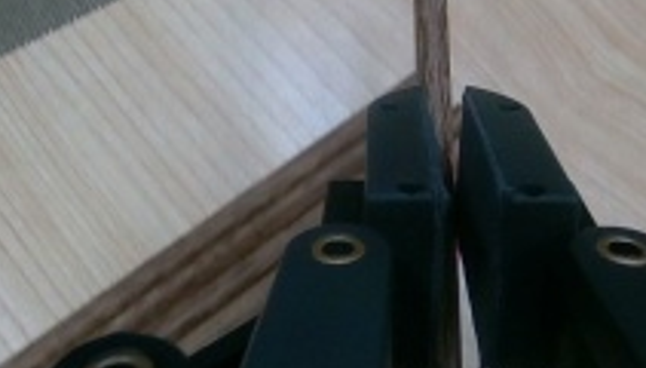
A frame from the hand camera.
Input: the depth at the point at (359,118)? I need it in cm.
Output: 18.4 centimetres.
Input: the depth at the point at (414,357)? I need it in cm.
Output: 8.1 centimetres.
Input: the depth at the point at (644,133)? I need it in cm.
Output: 19.2 centimetres.
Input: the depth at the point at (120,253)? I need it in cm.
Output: 17.1 centimetres.
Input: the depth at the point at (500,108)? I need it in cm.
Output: 9.6 centimetres.
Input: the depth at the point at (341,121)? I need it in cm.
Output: 19.0 centimetres.
